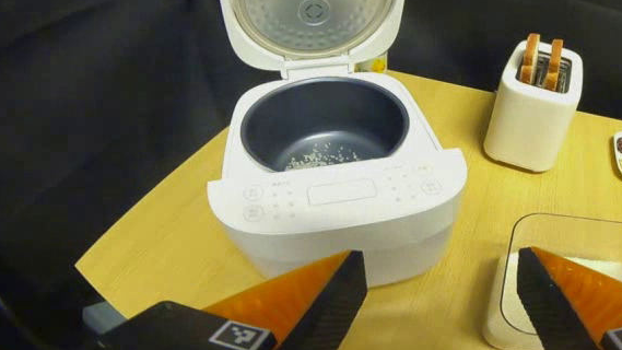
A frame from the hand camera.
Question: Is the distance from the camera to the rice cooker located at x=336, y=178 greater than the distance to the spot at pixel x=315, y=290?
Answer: Yep

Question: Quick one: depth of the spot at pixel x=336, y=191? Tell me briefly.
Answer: It's 278 mm away.

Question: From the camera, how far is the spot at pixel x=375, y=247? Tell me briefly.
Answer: Its depth is about 291 mm.

